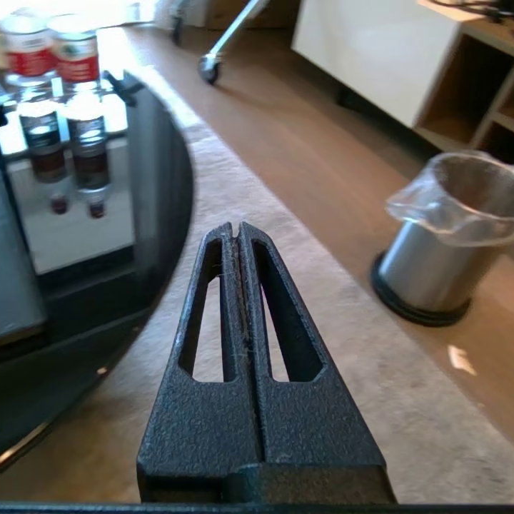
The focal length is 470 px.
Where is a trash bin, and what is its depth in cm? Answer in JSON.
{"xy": [452, 243], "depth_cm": 77.2}
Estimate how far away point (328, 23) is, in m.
1.520
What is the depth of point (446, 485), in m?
0.773
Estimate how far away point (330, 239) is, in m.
1.167
